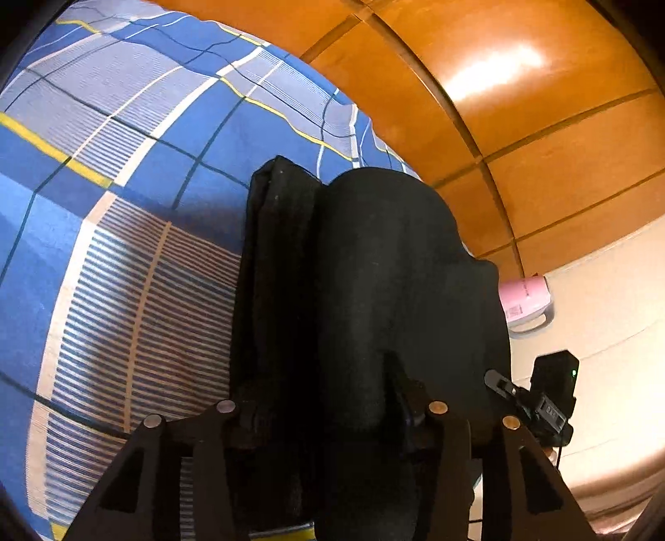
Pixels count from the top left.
Query: If I'm looking through this camera, how far away is the point at (x=497, y=177) in cm? Answer in a sentence.
Result: It's 47.3 centimetres away.
Query: How far away from the viewer does the point at (x=235, y=317) sit in cm? Tell me briefly.
Result: Looks like 13.5 centimetres.
Query: How far apart, point to point, are the point at (x=235, y=317) and the point at (x=125, y=391) in cm? Answer in a sentence.
Result: The distance is about 7.4 centimetres.
Query: Estimate depth: the point at (x=375, y=307). Measure in cm. Answer in a sentence.
Result: That's 11.8 centimetres.
Query: Which sits in front relative to the camera, the point at (x=494, y=154) or the point at (x=206, y=416)? Tell me briefly.
Result: The point at (x=206, y=416), it seems.
